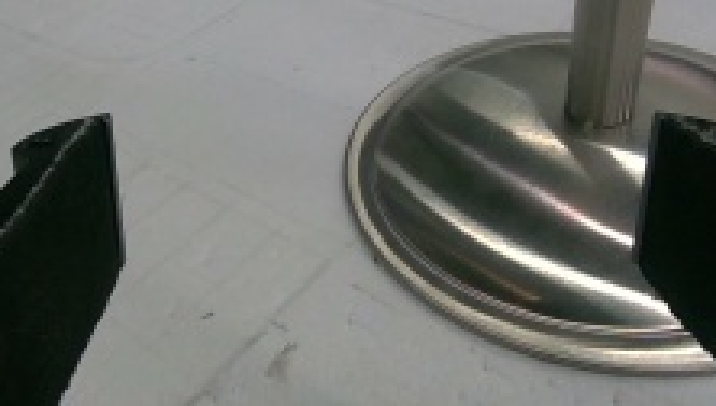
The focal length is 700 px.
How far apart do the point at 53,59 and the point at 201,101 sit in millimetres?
83

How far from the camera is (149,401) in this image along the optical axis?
16.5 cm

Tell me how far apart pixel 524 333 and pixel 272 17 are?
0.616ft

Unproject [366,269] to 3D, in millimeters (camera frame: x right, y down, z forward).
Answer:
(2, 17, 191)

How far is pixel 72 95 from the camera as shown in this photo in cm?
26.6

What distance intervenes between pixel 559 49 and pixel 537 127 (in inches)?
2.06

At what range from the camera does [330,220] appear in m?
0.205

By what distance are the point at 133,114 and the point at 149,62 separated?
0.122 feet

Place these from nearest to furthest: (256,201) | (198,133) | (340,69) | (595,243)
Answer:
(595,243), (256,201), (198,133), (340,69)

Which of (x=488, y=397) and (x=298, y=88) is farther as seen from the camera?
(x=298, y=88)

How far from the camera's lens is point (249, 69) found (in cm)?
27.0

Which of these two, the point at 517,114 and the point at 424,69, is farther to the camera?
the point at 424,69

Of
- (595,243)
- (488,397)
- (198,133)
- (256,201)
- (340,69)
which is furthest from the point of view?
(340,69)

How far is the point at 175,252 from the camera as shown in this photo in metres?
0.200

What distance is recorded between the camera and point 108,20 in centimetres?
31.2

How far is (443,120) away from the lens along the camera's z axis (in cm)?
22.8

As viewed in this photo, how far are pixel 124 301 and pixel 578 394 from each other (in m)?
0.114

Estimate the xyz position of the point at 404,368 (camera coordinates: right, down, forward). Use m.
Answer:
(0.010, 0.038, 0.168)

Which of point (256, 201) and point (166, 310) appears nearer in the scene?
point (166, 310)

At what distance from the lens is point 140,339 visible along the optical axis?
17.8 cm

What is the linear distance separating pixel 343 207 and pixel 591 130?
7.6 cm

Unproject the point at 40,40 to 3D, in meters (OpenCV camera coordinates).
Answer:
(-0.145, -0.074, 0.303)

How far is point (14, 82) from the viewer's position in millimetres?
277
